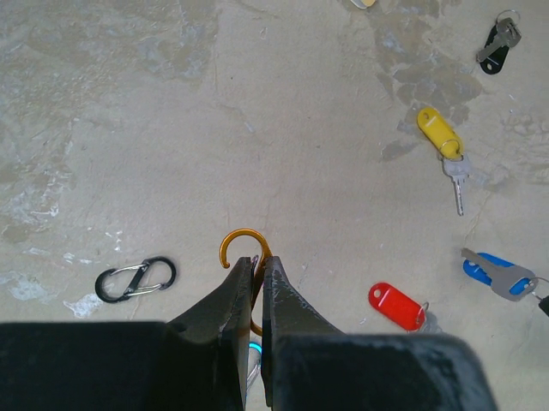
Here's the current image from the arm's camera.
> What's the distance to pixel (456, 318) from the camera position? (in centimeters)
approx. 26.7 cm
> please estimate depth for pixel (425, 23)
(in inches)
approx. 10.9 in
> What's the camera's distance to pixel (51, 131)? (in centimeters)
approx. 21.6 cm
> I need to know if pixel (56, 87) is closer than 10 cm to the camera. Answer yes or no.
no
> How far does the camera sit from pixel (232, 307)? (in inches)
approx. 3.4 in
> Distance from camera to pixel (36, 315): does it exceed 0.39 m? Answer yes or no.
no
